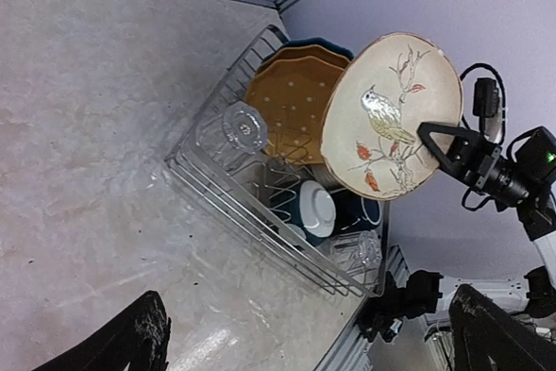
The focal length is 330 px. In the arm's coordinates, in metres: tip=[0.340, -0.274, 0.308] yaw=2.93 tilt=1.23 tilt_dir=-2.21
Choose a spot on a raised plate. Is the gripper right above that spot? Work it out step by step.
Raised plate: at (393, 116)
Where the gripper would land: (83, 306)
Error right in the image ≈ 0.219 m
Error up in the image ≈ 0.228 m
Image right, in the arm's axes = (cos(yaw), sin(yaw)) = (cos(2.93), sin(2.93)) = (-0.978, 0.210)
Image up, in the arm's axes = (-sin(yaw), cos(yaw)) = (-0.210, -0.978)
Move = error right × image right + error up × image up = 0.219 × (-0.978, 0.210) + 0.228 × (-0.210, -0.978) = (-0.262, -0.177) m
New position = tip + move = (0.340, -0.274) + (-0.262, -0.177) = (0.078, -0.451) m
Distance to move = √((-0.262)² + (-0.177)²) = 0.316 m
Lined up (within 0.02 m)? 0.316 ≥ 0.02, so no
